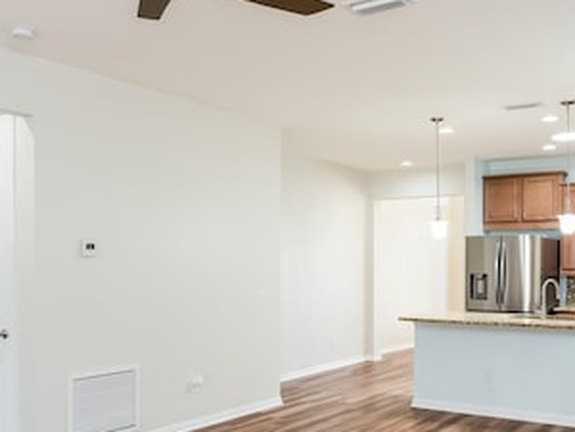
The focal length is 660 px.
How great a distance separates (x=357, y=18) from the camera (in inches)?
145

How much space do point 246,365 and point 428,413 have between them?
179 centimetres

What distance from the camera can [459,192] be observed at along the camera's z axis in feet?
29.5

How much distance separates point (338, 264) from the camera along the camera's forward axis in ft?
29.4

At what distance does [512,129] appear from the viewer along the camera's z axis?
6.62 metres

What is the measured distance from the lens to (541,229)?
810 centimetres

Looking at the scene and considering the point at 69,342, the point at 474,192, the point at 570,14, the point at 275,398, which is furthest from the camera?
the point at 474,192

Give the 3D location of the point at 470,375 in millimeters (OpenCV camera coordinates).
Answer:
(1749, 1520, 6120)

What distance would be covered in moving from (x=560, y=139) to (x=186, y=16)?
484cm

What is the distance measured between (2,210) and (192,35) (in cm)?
194

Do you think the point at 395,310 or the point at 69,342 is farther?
the point at 395,310

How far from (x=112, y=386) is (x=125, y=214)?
1312mm

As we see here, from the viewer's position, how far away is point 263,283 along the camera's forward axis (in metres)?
6.48

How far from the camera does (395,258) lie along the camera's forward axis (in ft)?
33.8

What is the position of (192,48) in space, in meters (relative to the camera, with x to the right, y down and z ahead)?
(-0.60, -1.06, 4.28)

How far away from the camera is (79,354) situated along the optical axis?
186 inches

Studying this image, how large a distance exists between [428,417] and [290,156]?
3679 millimetres

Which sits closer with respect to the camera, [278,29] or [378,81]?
[278,29]

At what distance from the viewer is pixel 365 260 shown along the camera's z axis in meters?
9.57

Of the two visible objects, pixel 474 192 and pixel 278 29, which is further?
pixel 474 192

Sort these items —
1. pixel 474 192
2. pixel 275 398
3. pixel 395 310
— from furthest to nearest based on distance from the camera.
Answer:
pixel 395 310
pixel 474 192
pixel 275 398

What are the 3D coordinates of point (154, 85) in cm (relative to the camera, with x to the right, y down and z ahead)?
(-103, -101, 522)

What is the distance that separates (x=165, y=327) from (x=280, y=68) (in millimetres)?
2289
